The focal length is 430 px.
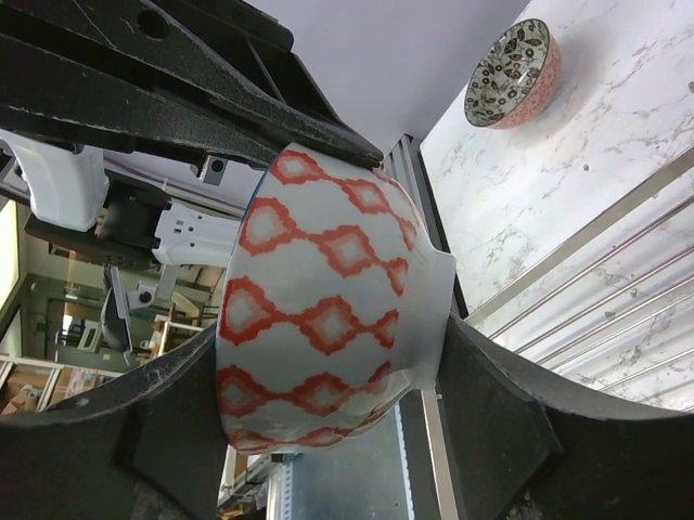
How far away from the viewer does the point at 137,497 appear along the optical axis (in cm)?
6.8

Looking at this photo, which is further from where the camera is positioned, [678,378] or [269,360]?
[678,378]

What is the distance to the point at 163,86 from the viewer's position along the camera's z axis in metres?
0.139

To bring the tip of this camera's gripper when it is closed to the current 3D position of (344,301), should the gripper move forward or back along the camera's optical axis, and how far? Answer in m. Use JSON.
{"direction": "back", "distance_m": 0.035}

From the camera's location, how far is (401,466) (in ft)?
1.662

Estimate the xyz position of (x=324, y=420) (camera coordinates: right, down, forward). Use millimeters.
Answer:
(-6, 46, 121)

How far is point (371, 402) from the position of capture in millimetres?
124

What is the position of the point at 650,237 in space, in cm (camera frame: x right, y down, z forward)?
(23.6, -1.8, 32.4)

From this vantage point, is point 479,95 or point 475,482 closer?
point 475,482

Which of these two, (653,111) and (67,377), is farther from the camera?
(67,377)

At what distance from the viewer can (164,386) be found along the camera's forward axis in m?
0.082

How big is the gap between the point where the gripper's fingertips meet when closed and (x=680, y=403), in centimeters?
26.8

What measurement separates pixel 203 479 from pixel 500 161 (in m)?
0.495

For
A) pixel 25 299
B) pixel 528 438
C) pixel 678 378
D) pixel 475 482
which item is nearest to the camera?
pixel 528 438

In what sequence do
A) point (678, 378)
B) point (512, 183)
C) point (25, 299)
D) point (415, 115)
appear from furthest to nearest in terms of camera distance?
1. point (25, 299)
2. point (415, 115)
3. point (512, 183)
4. point (678, 378)

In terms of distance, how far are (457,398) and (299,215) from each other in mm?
65

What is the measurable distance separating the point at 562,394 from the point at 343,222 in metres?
0.068

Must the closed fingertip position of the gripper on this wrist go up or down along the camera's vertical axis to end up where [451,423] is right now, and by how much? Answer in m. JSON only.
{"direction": "down", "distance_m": 0.024}

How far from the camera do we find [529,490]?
2.74 inches

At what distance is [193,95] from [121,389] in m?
0.099

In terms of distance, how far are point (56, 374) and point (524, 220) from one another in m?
3.796

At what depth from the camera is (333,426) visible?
0.403 feet

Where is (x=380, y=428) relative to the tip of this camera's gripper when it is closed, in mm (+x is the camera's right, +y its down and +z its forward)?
(49, 205, 420)

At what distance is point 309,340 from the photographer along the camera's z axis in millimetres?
112

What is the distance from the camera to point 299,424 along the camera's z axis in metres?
0.119

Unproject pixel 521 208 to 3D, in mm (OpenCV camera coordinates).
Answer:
(190, -57, 455)

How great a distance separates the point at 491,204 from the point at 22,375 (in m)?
3.783
